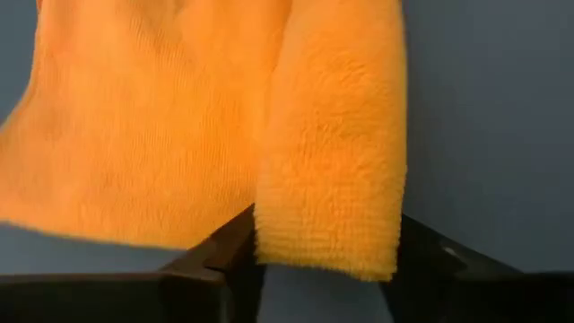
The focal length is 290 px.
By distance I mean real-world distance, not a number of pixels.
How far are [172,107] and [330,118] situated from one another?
0.255 feet

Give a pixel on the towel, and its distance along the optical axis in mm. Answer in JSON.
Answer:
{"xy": [332, 179], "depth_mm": 75}

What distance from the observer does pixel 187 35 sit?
0.421 ft

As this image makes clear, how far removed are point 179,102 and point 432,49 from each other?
4.31 inches

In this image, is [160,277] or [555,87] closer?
[160,277]

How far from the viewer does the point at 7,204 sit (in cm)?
12.9

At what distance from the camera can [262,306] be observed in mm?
122

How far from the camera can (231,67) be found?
125 mm

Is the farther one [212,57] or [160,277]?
[212,57]

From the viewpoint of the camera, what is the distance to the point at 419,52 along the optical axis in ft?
0.401

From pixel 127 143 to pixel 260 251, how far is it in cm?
8.4

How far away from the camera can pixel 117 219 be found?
0.121 metres

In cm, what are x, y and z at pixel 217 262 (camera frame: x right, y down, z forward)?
(-1.5, 2.1, 6.2)

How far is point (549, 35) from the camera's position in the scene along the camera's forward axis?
0.363ft

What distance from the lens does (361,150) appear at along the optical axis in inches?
2.99

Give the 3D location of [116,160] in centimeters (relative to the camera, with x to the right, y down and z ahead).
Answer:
(-7.4, -0.2, 12.4)

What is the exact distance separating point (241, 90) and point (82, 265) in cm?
12.6

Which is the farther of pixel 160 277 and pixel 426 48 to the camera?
pixel 426 48
